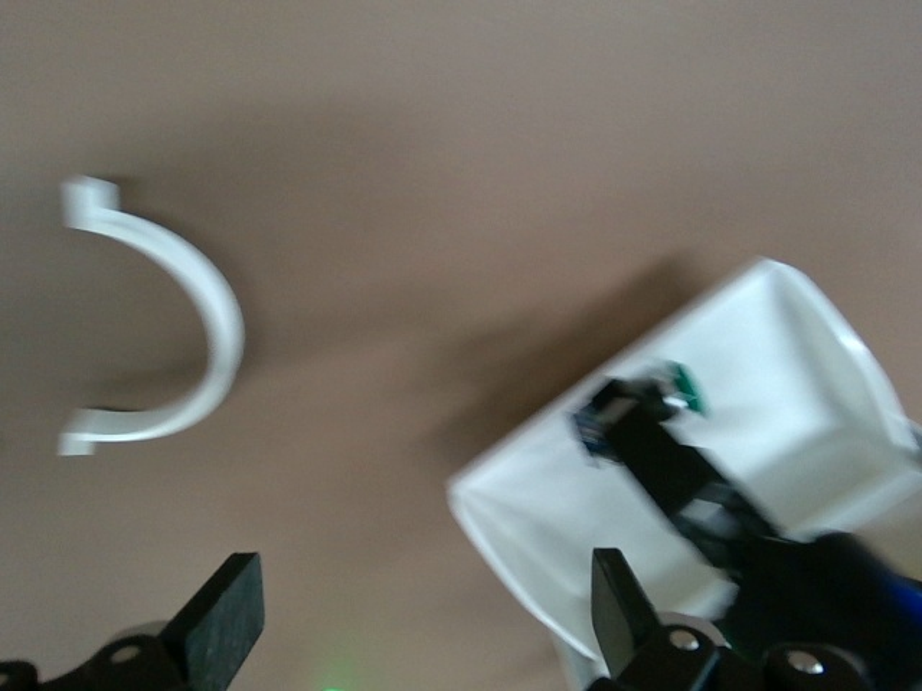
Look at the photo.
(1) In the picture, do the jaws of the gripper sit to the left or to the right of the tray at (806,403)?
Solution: left
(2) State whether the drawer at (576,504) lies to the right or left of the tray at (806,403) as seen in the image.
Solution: left
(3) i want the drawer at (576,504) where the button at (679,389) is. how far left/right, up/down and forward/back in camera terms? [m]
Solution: 0.033m to the right, 0.113m up, 0.151m back
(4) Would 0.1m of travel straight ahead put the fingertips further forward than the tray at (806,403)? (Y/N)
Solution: N
